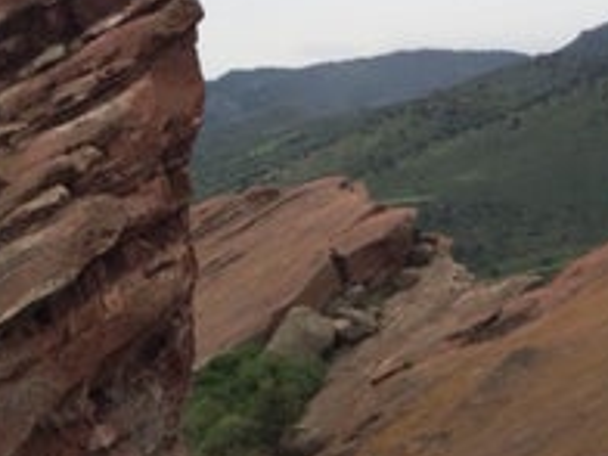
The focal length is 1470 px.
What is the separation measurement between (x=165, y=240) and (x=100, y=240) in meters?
3.64

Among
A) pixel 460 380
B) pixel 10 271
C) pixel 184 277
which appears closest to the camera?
pixel 10 271

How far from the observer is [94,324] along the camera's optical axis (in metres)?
23.6

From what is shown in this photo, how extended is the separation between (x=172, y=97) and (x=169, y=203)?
2325 mm

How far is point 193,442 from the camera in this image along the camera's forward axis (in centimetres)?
4195

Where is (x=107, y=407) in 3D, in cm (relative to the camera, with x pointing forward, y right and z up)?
(2464, -330, -303)

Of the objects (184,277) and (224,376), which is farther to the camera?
(224,376)

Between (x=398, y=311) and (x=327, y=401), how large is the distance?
10.7 metres

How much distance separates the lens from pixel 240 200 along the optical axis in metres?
65.1

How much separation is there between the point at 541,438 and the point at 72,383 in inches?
334

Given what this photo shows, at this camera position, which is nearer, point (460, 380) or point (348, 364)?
point (460, 380)

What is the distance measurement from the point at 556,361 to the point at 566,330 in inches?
80.1

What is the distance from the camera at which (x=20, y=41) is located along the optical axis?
25.8 m

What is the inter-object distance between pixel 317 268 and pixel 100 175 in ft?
96.6

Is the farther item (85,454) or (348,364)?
(348,364)

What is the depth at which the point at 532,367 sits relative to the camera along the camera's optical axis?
30334 mm

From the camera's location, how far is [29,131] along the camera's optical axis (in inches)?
968

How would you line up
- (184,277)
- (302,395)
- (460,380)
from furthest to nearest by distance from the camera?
1. (302,395)
2. (460,380)
3. (184,277)

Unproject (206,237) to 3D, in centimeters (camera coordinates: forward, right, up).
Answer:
(6260, -414, -39)

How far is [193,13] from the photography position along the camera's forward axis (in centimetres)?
2887

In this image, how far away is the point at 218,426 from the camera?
40.4m

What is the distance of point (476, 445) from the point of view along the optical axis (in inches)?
1100

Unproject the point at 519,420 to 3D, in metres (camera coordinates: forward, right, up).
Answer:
(27.76, 3.83, -3.49)
